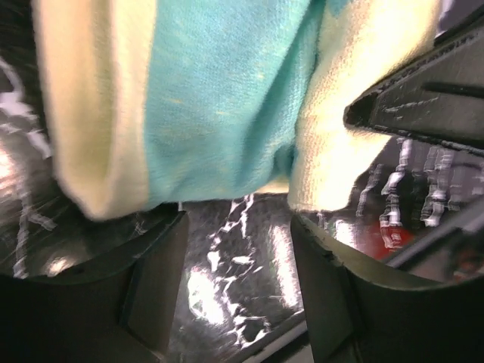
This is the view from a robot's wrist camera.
Tell the distance of the fingers tips to the towel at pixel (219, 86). (Unit: m) No need to be exact. Reply in plain English. Estimated at 0.07 metres.
